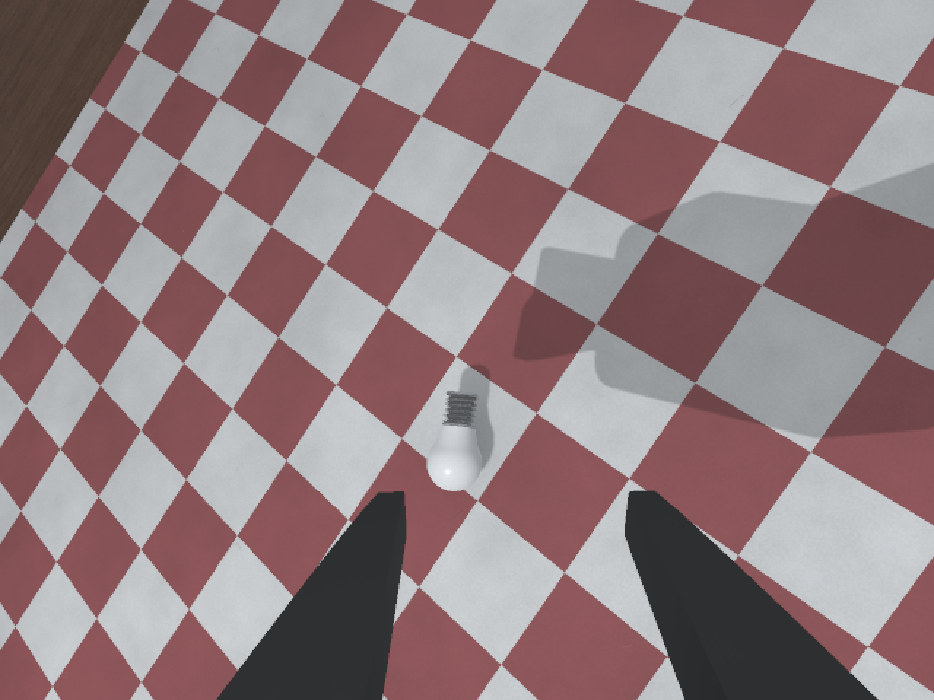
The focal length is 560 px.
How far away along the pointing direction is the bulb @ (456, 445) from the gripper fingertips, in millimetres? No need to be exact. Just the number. 64
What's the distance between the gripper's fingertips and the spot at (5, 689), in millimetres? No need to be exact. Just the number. 338
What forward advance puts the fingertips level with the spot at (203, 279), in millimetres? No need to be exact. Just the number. 176
